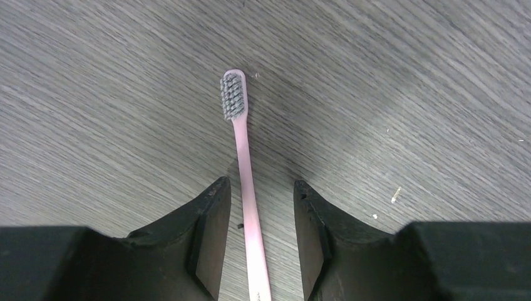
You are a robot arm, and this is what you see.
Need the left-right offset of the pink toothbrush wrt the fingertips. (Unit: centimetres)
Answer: 1.2 centimeters left
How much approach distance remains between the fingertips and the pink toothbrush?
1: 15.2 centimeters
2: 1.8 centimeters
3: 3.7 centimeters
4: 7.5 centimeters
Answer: 2
